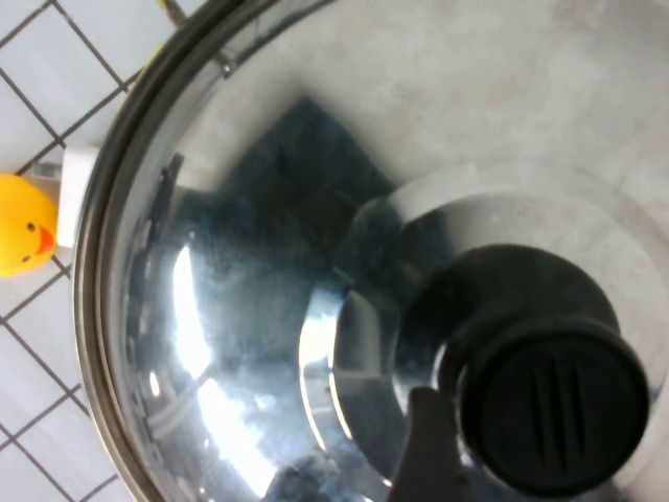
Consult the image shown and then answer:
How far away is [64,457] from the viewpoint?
0.401 metres

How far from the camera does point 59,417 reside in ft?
1.298

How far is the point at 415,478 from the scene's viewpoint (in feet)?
0.283

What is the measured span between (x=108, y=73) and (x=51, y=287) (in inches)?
5.28

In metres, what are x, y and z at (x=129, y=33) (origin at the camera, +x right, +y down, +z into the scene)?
(-0.098, -0.111, 0.307)

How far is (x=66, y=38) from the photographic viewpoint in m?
0.315

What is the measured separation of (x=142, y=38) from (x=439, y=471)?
0.916ft

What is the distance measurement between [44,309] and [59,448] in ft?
0.296

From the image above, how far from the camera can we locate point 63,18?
311mm

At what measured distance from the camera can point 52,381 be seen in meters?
0.390

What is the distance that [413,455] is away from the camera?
92 millimetres

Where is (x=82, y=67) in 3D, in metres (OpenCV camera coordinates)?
(-0.125, -0.098, 0.319)

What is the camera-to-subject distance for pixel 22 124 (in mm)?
338

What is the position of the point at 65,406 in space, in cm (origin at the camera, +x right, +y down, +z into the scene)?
(-16.4, 8.7, 39.4)

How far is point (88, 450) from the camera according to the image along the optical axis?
1.309ft
